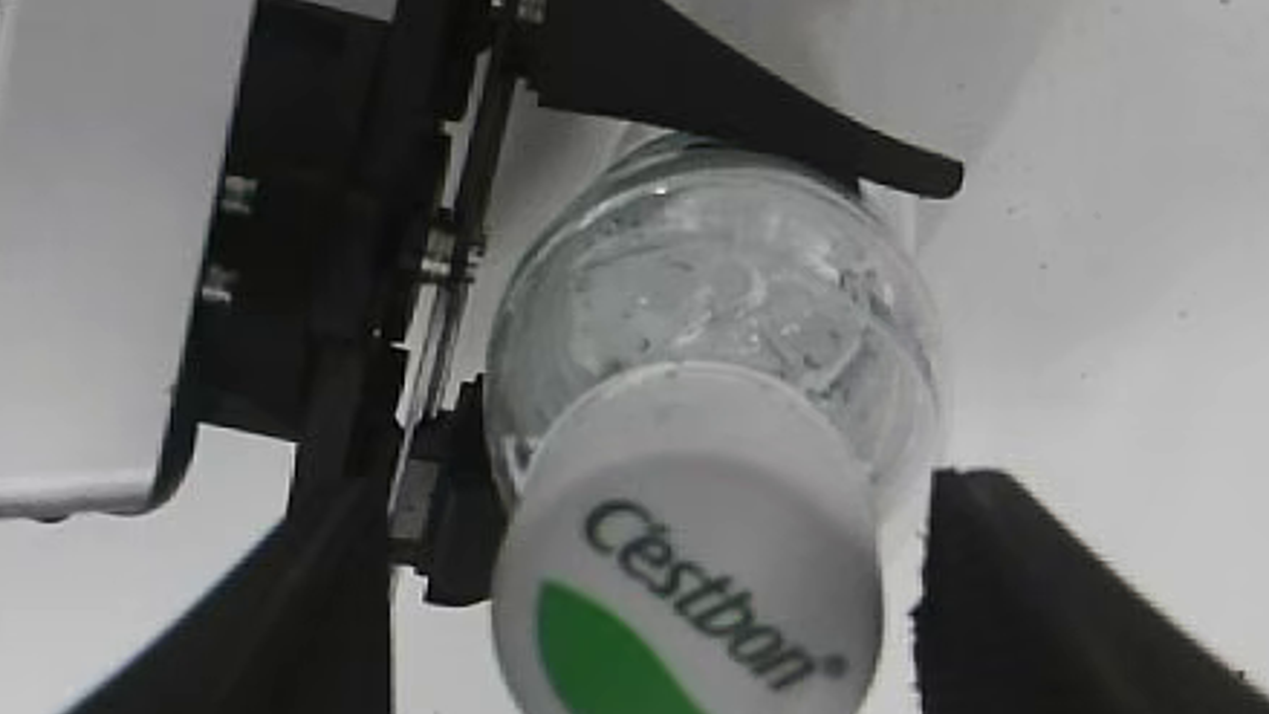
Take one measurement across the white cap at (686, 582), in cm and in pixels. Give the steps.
True span ≈ 3.3 cm
Endpoints: (495, 582), (880, 582)
Span in the image = 880 - 495 = 385 px
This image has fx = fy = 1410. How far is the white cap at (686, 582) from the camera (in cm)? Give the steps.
Distance = focal length × true span / span in the image = 1410 × 3.3 / 385 = 12.1 cm
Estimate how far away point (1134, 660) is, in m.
0.088
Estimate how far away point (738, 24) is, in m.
0.296
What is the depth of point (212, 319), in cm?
20.6
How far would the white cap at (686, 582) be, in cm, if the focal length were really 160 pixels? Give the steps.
Distance = focal length × true span / span in the image = 160 × 3.3 / 385 = 1.4 cm
